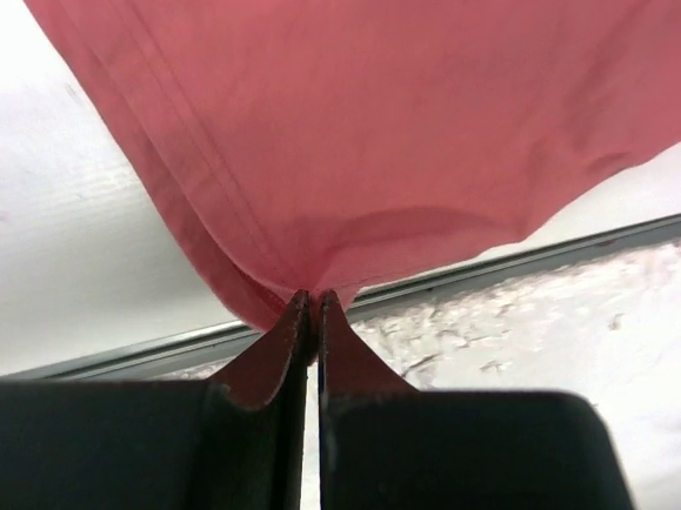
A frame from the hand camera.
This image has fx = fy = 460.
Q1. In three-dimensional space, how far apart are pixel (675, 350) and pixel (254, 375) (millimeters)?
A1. 270

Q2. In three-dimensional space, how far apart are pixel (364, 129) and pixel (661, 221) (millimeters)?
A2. 161

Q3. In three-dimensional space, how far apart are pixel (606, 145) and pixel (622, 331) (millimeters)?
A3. 108

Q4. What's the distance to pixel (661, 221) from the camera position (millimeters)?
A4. 228

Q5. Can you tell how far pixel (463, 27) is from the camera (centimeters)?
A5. 17.7

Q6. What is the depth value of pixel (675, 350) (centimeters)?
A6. 25.9

